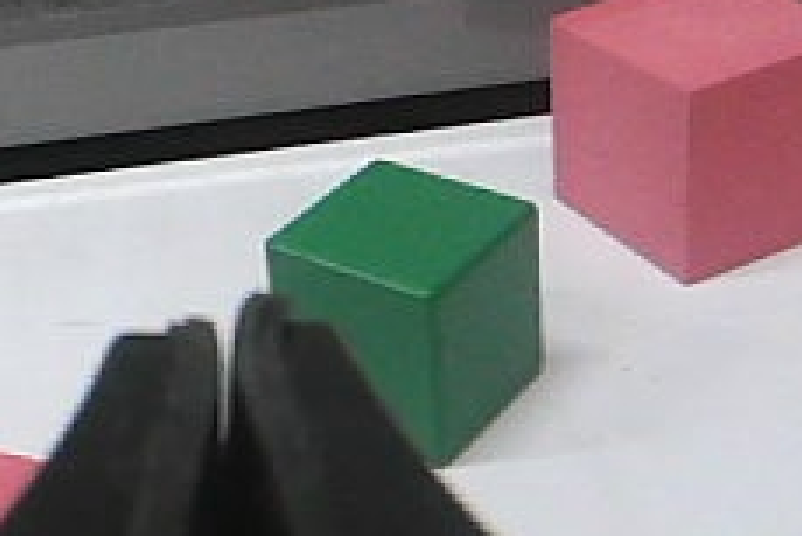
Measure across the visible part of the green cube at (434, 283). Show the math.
Actual size ~ 6.6 cm
Opposite edges: (344, 184), (525, 383)
Size in pixels = sqrt((525 - 344)**2 + (383 - 184)**2) = 269 px
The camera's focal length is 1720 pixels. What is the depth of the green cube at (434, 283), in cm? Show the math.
Depth = focal length * actual size / size in pixels = 1720 * 6.6 / 269 = 42.2 cm
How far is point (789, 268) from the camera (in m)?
0.472
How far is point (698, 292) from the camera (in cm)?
46.6
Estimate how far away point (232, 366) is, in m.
0.114
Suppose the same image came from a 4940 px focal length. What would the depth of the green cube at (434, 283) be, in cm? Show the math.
Depth = focal length * actual size / size in pixels = 4940 * 6.6 / 269 = 121.2 cm
